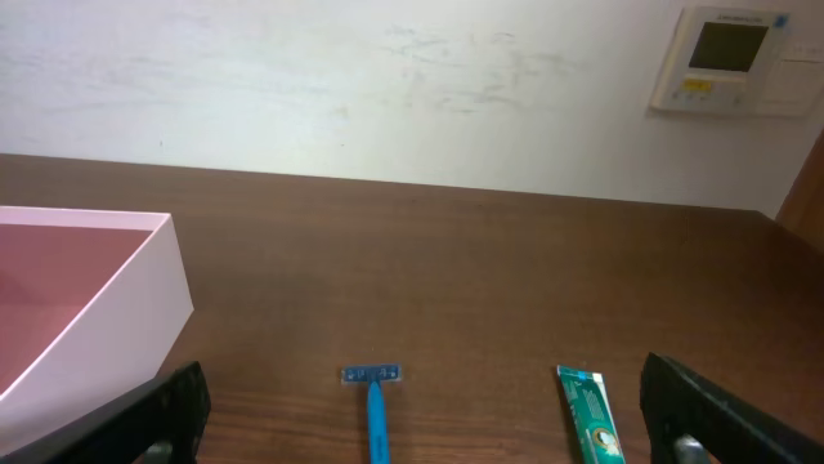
Prompt: Which way should the camera pan to push the green toothpaste tube further from the centre of the view, right or left?
[A] left
[B] right
Response: A

Prompt: In photo terms, if a rope tied to the green toothpaste tube is pulled rightwards, does the green toothpaste tube move away from the centre or toward the centre?
[A] toward the centre
[B] away from the centre
Response: B

